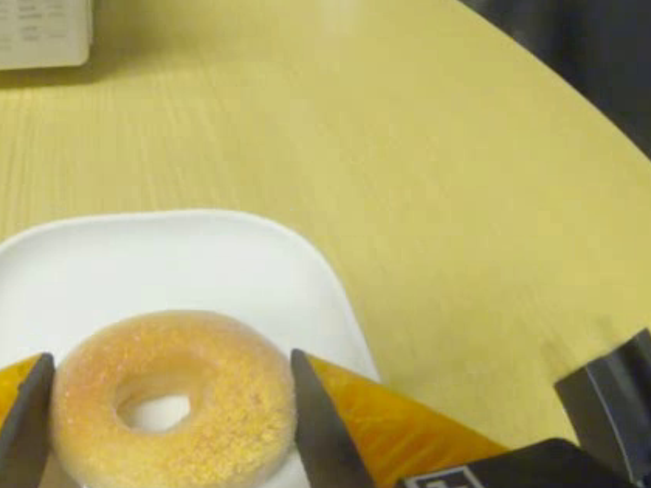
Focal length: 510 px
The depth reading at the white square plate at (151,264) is 187 millimetres.
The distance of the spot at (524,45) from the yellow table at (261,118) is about 769 millimetres.
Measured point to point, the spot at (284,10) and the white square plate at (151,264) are 295 millimetres apart.
